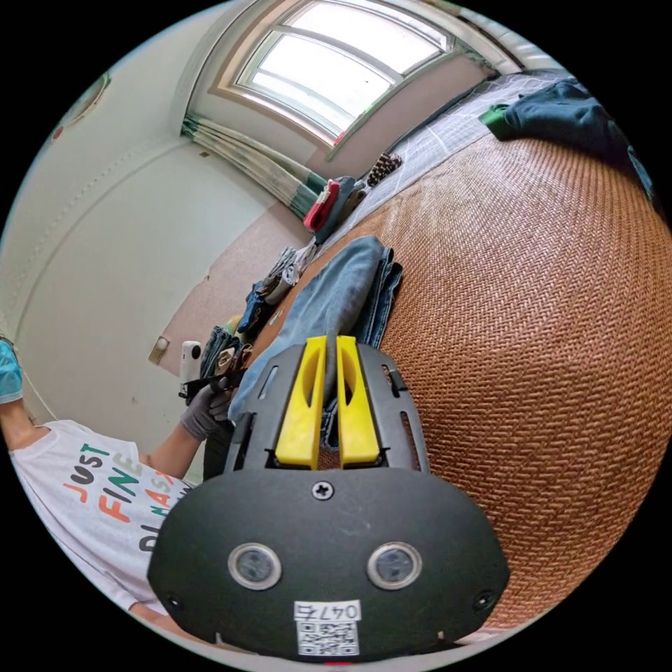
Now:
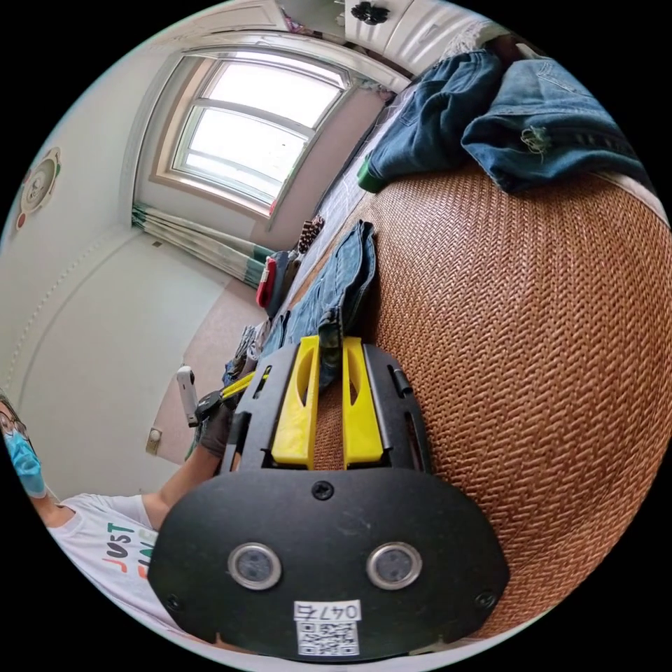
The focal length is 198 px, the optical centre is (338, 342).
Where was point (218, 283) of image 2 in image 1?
[261, 203]
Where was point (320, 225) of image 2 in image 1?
[398, 162]
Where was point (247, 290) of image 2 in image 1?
[291, 216]
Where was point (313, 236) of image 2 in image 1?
[387, 171]
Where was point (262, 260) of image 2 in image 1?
[316, 188]
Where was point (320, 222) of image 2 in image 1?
[399, 160]
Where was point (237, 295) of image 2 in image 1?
[279, 219]
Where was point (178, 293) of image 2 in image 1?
[217, 205]
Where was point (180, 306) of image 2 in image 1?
[216, 218]
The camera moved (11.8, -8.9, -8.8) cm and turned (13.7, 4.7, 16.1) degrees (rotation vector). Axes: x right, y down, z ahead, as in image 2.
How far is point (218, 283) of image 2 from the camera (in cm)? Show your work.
Same point in image 1: (261, 203)
Lens distortion: too large to triangulate
Depth by eye ≈ 252.4 cm
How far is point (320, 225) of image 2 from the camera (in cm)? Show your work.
Same point in image 1: (398, 162)
Lens distortion: too large to triangulate
Depth by eye ≈ 117.4 cm
